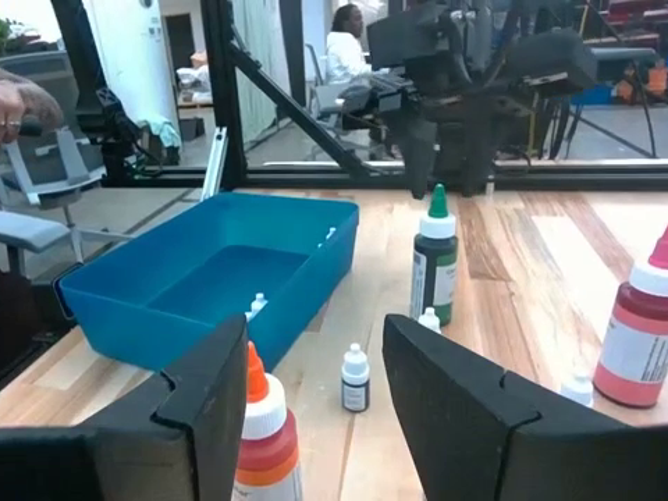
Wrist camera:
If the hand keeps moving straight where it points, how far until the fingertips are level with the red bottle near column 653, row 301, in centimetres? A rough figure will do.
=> 14 centimetres
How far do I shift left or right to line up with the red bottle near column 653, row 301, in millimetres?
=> 213 millimetres to the right
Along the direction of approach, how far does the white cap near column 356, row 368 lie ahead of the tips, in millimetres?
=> 157 millimetres
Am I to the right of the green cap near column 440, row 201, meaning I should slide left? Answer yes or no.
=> No
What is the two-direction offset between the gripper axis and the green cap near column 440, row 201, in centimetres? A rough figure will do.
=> 12 centimetres to the right / 3 centimetres down
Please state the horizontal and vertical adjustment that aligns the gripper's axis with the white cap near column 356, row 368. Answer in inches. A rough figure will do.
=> 2 inches to the right / 5 inches down
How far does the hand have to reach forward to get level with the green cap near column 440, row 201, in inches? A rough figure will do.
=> 9 inches
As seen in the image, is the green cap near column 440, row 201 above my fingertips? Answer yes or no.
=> Yes
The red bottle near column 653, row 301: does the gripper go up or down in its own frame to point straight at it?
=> Down
